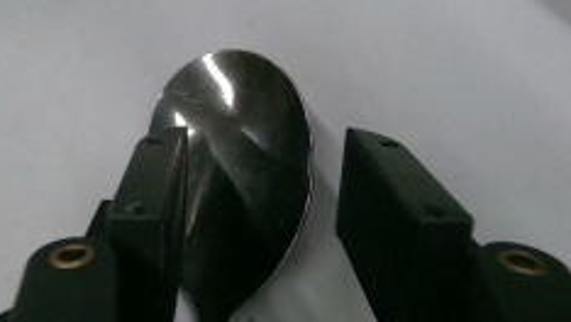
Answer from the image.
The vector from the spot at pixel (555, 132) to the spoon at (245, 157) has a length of 7.4 cm.
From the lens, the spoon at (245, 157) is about 9.1 cm away.
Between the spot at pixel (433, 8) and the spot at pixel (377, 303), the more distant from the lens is the spot at pixel (433, 8).
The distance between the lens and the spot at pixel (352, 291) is 10.6 cm.
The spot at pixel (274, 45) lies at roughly 13.1 cm from the camera.
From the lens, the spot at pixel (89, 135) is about 11.7 cm away.
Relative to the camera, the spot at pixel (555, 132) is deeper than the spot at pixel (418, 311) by 5.3 cm.
